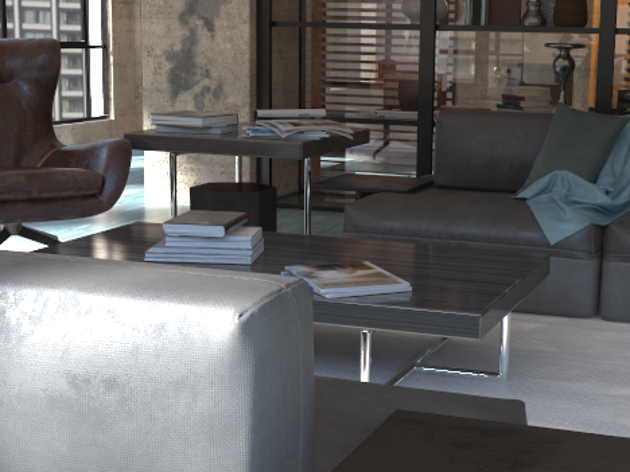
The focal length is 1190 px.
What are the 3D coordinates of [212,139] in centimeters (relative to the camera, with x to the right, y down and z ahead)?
(-41, -39, 486)

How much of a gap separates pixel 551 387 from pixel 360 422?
5.06ft

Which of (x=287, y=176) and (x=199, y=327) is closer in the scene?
(x=199, y=327)

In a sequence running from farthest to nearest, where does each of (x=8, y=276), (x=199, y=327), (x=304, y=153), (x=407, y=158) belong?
(x=407, y=158) → (x=304, y=153) → (x=8, y=276) → (x=199, y=327)

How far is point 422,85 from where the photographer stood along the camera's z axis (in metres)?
6.36

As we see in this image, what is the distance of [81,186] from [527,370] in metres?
2.07

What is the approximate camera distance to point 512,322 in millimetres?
4197

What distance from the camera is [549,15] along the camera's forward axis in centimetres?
656

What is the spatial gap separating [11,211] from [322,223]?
2.03m

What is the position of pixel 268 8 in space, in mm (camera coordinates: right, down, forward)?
(-251, -1249, 6621)

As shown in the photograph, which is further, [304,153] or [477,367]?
[304,153]

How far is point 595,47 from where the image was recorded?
6584 mm

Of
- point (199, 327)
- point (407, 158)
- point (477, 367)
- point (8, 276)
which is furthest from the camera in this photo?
point (407, 158)

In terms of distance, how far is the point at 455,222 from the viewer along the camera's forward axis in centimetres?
438

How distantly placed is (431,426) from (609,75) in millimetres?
4430

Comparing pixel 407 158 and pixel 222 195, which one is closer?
pixel 222 195

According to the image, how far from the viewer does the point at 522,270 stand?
11.5 feet

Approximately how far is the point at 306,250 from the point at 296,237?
9.8 inches

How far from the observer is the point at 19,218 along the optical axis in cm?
468

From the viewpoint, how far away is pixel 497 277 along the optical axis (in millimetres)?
3405

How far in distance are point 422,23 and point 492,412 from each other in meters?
4.50

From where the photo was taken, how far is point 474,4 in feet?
22.2

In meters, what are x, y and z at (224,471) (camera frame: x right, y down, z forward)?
(-0.11, 0.29, 1.50)
